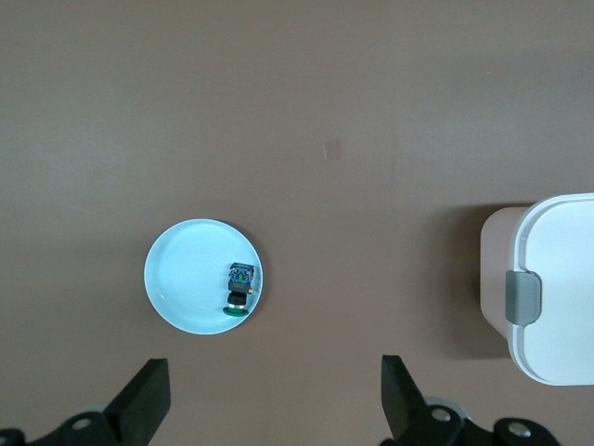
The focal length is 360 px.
<question>From fingertips to the box seen at (556, 287), what's the distance? In cm, please.</question>
<answer>41.3 cm</answer>
